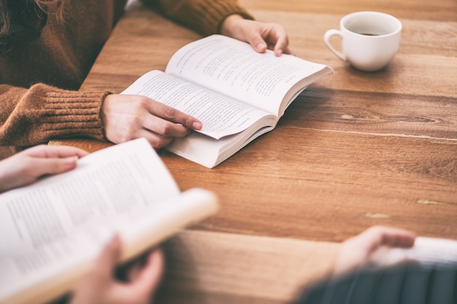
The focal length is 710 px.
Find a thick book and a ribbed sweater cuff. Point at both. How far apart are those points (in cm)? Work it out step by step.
Thick book: at (227, 93), depth ≈ 88.8 cm
Ribbed sweater cuff: at (68, 113), depth ≈ 84.8 cm
Offset across the image ≈ 19.2 cm
Depth offset = 88.8 − 84.8 = 4.0 cm
Straight-line distance = √(offset across the image² + depth offset²) = √(19.2² + 4.0²) = 19.6 cm
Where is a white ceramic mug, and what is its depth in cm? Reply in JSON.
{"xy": [366, 39], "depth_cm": 90.6}
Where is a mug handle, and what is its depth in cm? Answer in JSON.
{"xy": [329, 44], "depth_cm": 95.8}
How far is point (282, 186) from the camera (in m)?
0.79
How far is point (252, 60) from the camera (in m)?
0.93
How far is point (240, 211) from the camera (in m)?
0.77
